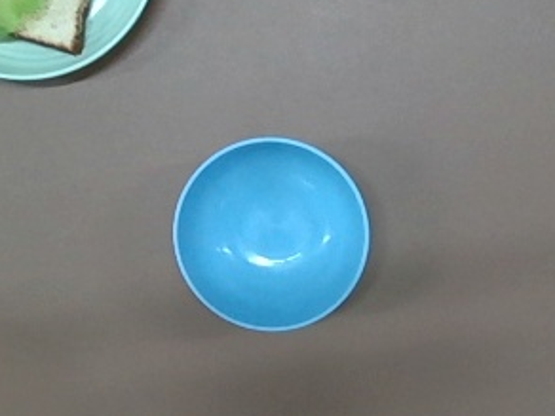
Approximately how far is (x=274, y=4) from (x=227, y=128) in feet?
0.318

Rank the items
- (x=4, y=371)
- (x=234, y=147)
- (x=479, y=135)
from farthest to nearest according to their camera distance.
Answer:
(x=4, y=371)
(x=479, y=135)
(x=234, y=147)

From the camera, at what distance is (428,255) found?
55.9 cm

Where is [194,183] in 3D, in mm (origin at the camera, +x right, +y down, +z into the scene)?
(-57, -17, 517)

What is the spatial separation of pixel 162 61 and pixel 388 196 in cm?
19.7

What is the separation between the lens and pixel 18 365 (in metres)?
0.591

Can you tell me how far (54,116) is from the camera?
56.8 centimetres

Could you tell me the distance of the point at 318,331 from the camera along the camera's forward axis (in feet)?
1.876

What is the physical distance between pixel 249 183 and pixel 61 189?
0.148 meters

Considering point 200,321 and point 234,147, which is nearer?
point 234,147

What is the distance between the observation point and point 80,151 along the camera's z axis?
57.0 centimetres

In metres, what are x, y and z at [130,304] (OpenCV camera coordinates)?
(-0.114, 0.076, 0.580)

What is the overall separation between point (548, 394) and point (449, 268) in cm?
12.9

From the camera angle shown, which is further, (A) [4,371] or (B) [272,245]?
(A) [4,371]

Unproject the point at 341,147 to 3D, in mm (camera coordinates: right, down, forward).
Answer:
(48, -45, 555)

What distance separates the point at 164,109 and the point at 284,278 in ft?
0.510

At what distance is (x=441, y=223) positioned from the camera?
556mm

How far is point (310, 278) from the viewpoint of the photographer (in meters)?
0.545

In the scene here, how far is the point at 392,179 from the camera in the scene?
21.86 inches

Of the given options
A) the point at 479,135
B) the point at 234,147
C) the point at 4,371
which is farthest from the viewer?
the point at 4,371

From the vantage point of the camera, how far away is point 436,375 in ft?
1.866

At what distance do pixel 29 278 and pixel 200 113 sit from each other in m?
0.186

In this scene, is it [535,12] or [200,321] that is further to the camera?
[200,321]
